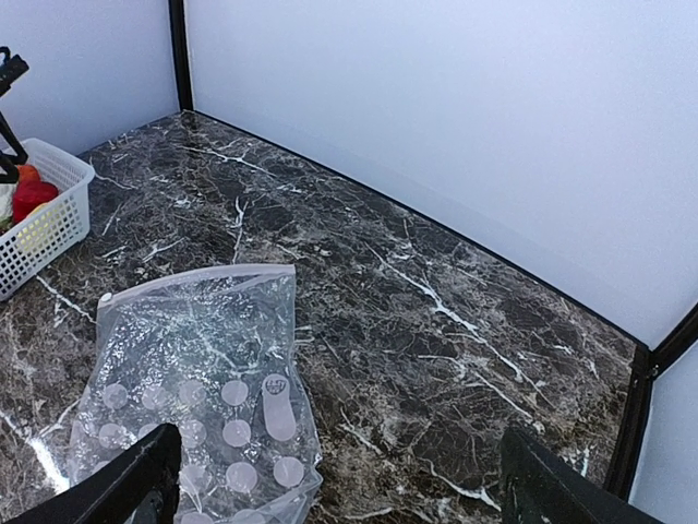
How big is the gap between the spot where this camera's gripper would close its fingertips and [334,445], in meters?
0.254

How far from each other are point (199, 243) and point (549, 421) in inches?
19.75

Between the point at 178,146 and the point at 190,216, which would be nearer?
the point at 190,216

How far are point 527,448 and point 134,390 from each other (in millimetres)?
341

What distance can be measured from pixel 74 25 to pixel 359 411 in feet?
3.072

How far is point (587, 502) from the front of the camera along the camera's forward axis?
5.3 centimetres

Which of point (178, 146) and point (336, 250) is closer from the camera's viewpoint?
point (336, 250)

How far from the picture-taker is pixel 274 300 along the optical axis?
439mm

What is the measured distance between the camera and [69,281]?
43.3 cm

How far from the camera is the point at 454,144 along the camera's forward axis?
519mm

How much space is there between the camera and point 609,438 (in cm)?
31.8

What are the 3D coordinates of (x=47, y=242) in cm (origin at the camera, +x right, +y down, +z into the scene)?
(-42.7, -2.9, 43.2)

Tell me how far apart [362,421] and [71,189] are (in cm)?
48.4

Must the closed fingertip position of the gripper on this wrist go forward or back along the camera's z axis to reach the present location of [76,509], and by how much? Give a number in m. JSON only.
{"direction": "back", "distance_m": 0.044}

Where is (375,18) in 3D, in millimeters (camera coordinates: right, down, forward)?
(56, -373, 486)

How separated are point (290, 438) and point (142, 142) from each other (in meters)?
0.737

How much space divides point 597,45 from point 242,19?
65.7 centimetres

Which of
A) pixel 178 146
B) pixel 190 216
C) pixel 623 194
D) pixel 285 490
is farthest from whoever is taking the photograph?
pixel 178 146

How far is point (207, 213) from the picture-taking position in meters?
0.559

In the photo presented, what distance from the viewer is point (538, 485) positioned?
2.75 inches

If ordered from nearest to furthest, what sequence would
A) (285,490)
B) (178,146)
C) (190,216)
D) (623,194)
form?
(285,490), (623,194), (190,216), (178,146)

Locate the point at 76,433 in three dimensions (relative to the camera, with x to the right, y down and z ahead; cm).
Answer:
(-23.8, 15.5, 25.7)

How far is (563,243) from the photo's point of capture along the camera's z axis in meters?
0.474

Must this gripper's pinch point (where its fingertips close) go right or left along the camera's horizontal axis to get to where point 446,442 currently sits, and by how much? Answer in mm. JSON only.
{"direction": "right", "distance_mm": 104}

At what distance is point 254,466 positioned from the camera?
0.892 feet

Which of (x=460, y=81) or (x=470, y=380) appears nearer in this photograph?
(x=470, y=380)

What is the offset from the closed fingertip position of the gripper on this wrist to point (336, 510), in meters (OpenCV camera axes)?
(-0.003, 0.161, 0.181)
